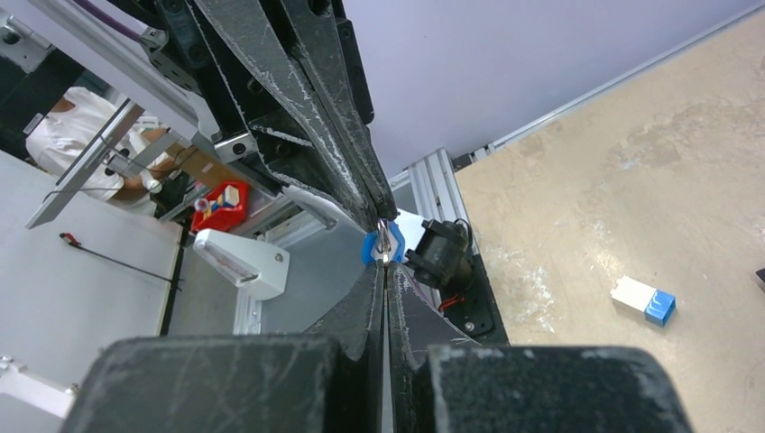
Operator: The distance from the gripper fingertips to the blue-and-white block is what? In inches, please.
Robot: 17.4 in
